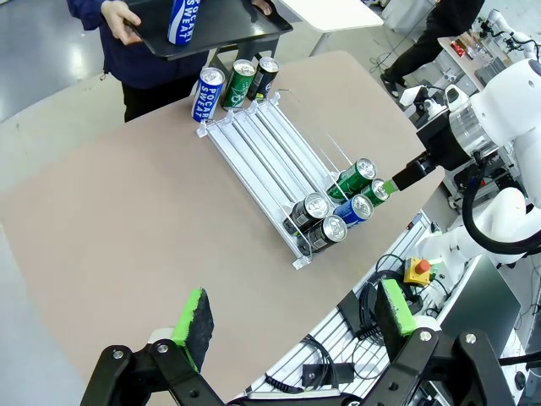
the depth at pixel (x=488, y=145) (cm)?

35.2 centimeters

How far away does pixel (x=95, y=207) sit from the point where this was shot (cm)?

52.9 centimeters

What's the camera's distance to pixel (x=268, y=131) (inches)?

28.9 inches

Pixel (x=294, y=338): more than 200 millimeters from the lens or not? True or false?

true

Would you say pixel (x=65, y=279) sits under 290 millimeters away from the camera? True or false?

false

